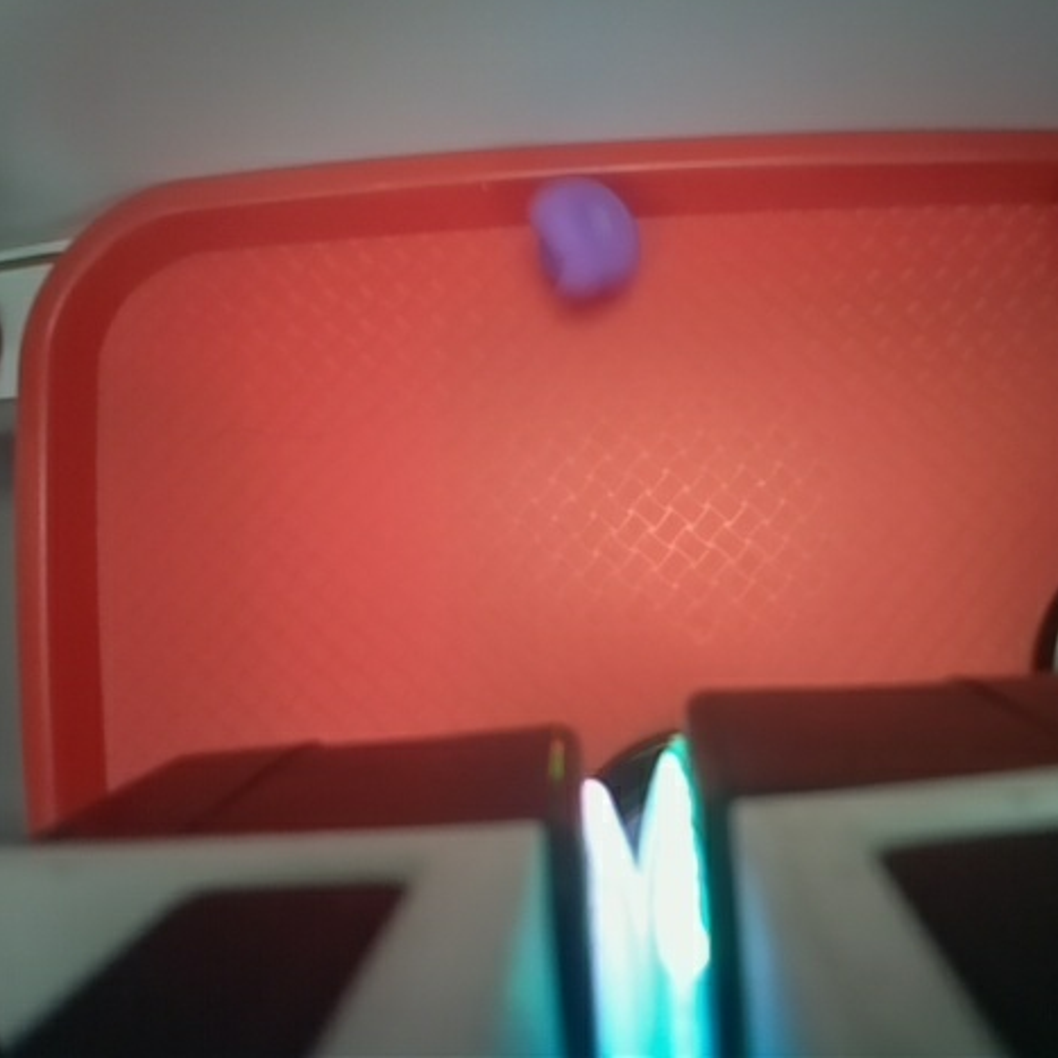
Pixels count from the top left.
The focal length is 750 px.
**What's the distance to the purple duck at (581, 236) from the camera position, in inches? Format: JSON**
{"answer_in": 8.6}

